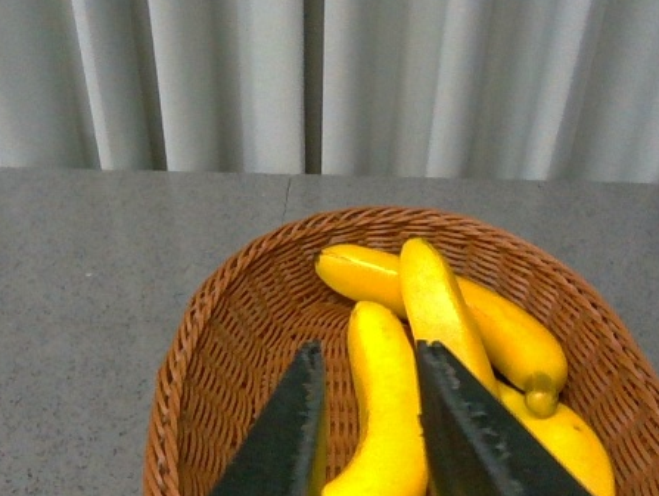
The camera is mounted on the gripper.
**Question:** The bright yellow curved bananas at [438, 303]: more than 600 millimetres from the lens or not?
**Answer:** no

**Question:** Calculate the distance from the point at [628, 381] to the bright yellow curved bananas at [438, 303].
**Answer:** roughly 106 millimetres

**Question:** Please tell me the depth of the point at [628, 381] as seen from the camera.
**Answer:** roughly 315 millimetres

